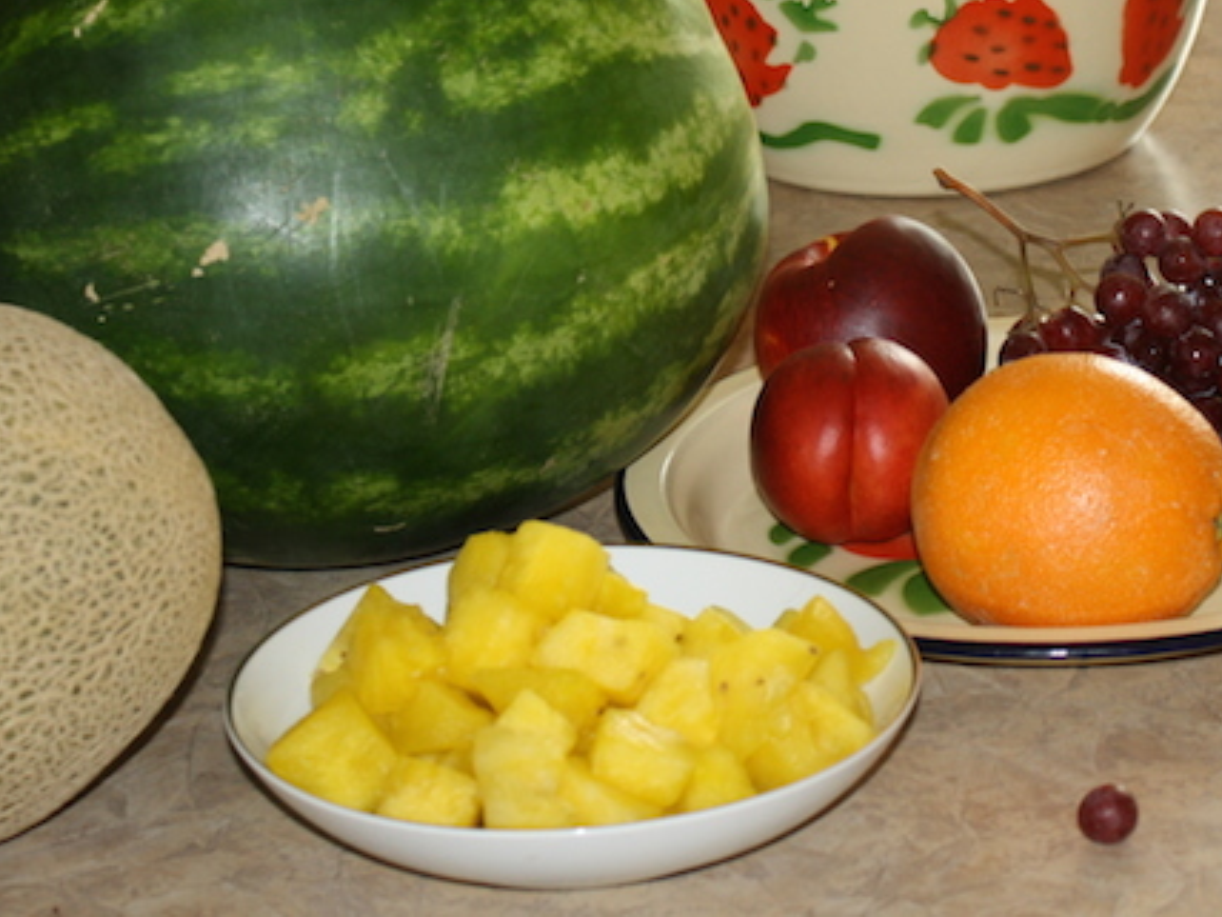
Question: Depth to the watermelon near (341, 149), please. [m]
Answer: 0.860 meters

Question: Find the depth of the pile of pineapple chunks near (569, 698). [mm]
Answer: 813 millimeters

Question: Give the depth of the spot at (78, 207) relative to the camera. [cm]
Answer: 86.8 centimeters

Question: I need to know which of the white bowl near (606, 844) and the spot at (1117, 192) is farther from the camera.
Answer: the spot at (1117, 192)

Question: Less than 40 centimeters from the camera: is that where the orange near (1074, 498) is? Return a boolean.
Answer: false

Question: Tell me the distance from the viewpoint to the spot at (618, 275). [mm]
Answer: 898 millimeters

